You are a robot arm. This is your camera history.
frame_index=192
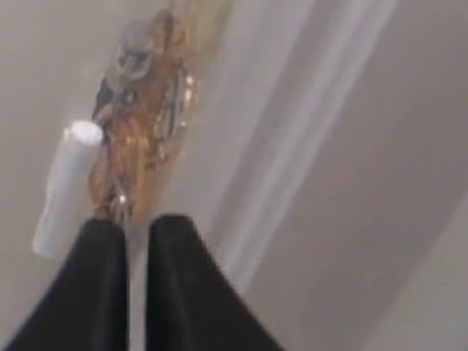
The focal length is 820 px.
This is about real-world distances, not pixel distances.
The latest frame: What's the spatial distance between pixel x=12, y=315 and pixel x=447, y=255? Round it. 10 cm.
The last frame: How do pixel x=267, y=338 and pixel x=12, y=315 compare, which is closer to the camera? Pixel x=267, y=338.
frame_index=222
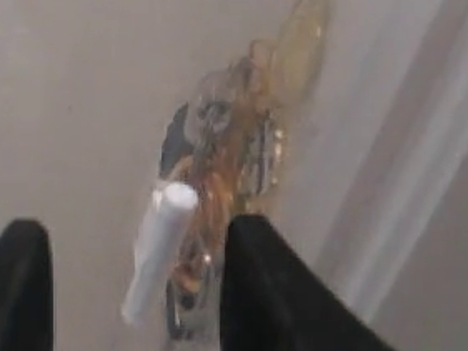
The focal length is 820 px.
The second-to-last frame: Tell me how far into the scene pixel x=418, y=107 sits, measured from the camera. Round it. 18 cm.
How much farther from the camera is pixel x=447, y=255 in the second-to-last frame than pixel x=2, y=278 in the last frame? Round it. 11 cm.
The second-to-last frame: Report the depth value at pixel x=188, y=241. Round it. 11 cm.
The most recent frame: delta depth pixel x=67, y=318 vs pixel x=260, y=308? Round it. 9 cm.
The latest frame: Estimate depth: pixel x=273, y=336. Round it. 9 cm.
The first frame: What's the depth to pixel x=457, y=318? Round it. 21 cm.
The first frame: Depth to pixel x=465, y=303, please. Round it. 21 cm.
